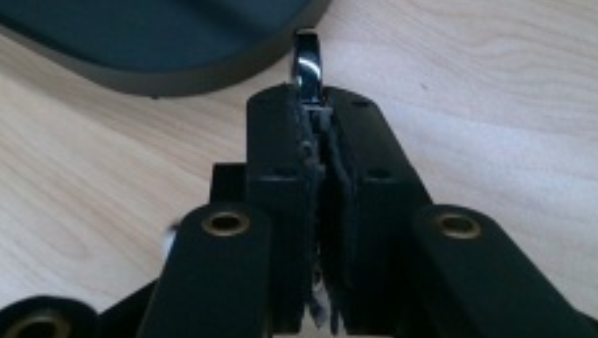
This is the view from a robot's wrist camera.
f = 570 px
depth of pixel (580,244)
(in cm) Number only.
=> 22.1
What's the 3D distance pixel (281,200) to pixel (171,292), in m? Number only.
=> 0.023
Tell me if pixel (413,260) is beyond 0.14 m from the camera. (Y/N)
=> N
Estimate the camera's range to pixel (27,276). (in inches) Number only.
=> 8.6
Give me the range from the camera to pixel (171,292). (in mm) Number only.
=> 62
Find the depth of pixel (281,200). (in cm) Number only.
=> 8.0
